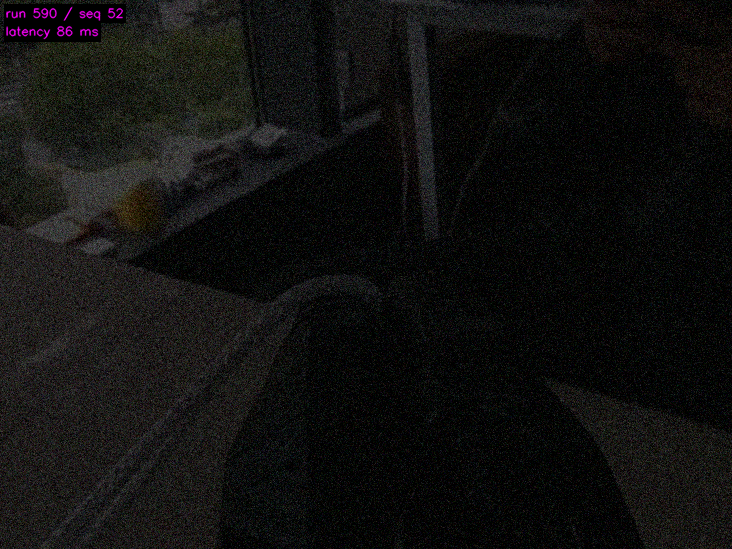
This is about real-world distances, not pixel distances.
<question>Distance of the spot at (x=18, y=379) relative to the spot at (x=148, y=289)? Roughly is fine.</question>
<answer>10 centimeters</answer>
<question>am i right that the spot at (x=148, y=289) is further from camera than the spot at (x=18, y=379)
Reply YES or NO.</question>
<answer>YES</answer>
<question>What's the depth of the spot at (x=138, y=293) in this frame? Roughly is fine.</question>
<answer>44 centimeters</answer>
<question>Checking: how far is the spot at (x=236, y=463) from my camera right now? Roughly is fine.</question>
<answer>6 centimeters</answer>
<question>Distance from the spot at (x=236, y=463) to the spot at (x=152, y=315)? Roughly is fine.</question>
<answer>37 centimeters</answer>
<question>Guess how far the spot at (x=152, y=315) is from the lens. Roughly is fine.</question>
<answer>42 centimeters</answer>
